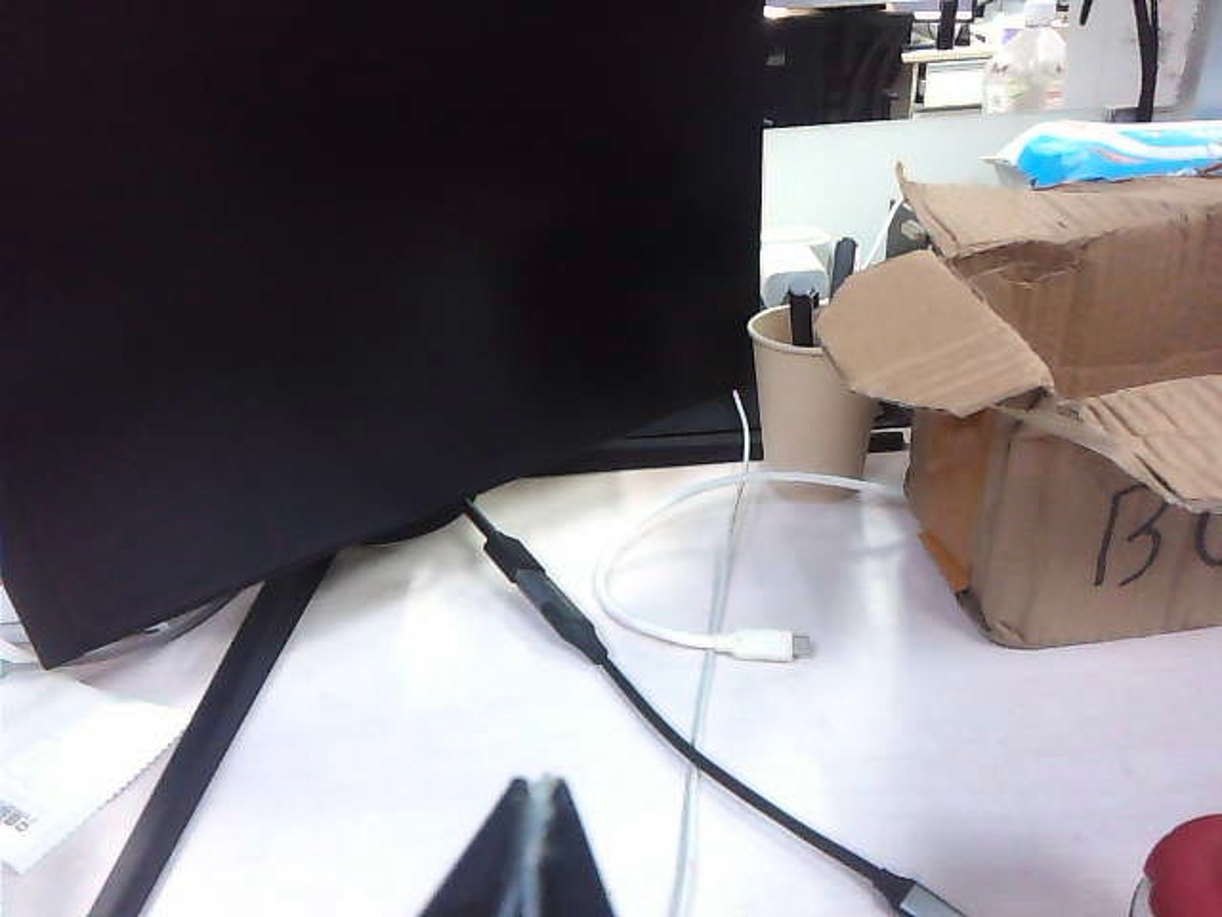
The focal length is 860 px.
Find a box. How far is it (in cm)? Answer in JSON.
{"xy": [1051, 339], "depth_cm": 38.9}
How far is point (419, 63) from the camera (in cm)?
31.4
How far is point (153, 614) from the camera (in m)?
0.336
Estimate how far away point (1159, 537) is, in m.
0.336
